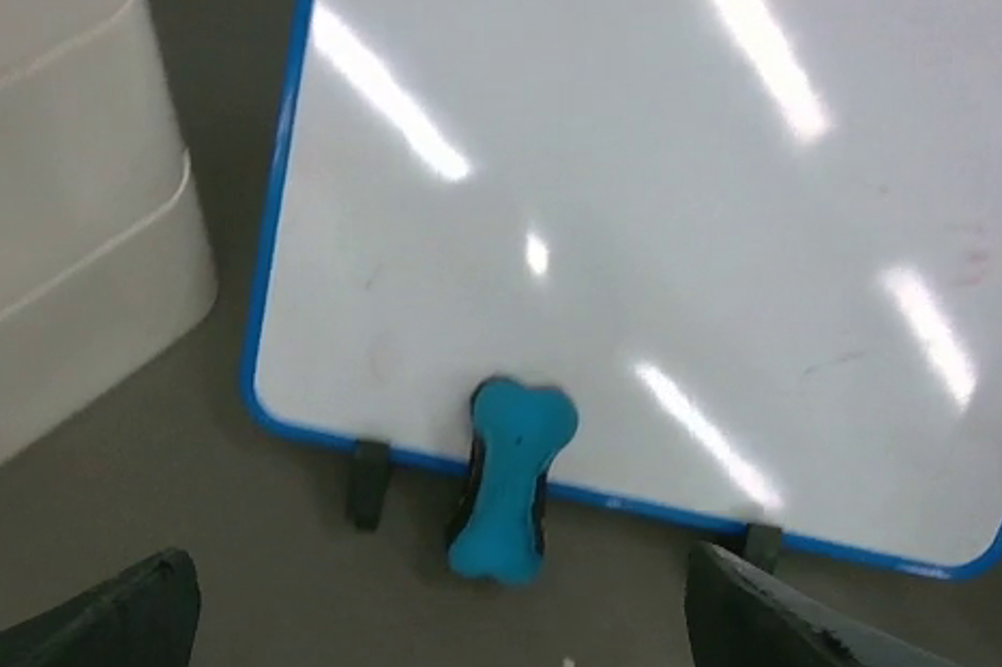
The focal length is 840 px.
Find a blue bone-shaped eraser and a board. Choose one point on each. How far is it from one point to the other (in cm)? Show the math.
Blue bone-shaped eraser: pixel (522, 425), depth ≈ 29.5 cm
Board: pixel (767, 200), depth ≈ 29.0 cm
Difference in the image plane ≈ 11.5 cm
Depth difference = 29.5 - 29.0 = 0.5 cm
Straight-line distance = √(difference in the image plane² + depth difference²) = √(11.5² + 0.5²) = 11.5 cm
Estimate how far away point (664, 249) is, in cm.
29.6
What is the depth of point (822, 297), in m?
0.297
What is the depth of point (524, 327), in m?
0.305
